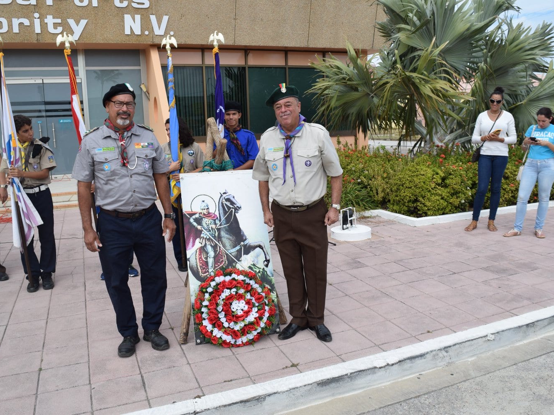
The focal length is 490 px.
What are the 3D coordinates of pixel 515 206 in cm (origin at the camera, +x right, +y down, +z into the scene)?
(446, -2, 902)

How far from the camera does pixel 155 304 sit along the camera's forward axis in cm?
414

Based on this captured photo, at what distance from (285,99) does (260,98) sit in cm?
1163

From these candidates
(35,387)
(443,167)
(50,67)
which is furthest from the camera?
(50,67)

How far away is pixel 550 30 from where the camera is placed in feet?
34.9

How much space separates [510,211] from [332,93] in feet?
13.7

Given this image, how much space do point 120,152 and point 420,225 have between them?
584 cm

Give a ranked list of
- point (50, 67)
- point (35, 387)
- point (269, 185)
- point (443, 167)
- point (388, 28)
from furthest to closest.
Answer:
point (50, 67) > point (388, 28) > point (443, 167) > point (269, 185) > point (35, 387)

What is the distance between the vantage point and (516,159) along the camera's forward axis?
33.2 feet

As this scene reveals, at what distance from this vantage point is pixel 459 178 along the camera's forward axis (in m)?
8.84

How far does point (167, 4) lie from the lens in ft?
42.5

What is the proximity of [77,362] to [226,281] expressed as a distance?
134 centimetres

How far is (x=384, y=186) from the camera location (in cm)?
909

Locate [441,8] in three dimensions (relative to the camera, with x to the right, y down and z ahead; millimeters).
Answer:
(3201, -3873, 9391)

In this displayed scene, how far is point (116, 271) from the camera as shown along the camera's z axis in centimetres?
391

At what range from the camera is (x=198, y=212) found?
4271mm

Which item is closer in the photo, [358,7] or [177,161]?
[177,161]

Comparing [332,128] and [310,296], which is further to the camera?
[332,128]

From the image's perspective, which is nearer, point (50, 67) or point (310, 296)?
point (310, 296)

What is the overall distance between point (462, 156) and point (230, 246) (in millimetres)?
7139

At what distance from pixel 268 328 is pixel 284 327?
0.24m

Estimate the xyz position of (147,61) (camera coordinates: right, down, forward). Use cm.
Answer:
(-372, -422, 1401)

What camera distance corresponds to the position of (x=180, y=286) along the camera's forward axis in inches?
223
